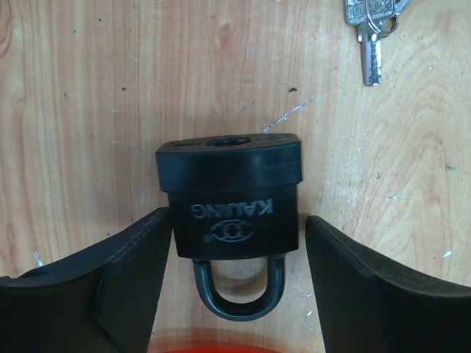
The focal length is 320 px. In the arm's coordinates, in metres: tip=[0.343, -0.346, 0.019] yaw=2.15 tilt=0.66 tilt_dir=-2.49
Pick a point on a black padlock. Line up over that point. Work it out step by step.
Black padlock: at (230, 176)
Spot straight below the gripper: (238, 219)
Offset right in the image: about -0.002 m
Offset up in the image: about 0.025 m
Image right, in the arm's axes = (cos(yaw), sin(yaw)) = (cos(2.15), sin(2.15)) = (-0.547, 0.837)
Image up, in the arm's axes = (-sin(yaw), cos(yaw)) = (-0.837, -0.547)
Move = offset right * image right + offset up * image up = -0.002 * (-0.547, 0.837) + 0.025 * (-0.837, -0.547) = (-0.020, -0.015) m
New position = tip + move = (0.343, -0.346) + (-0.020, -0.015) = (0.323, -0.361) m
Distance to move = sqrt((-0.020)^2 + (-0.015)^2) = 0.025 m
Already lined up (within 0.02 m)? 0.025 >= 0.02, so no
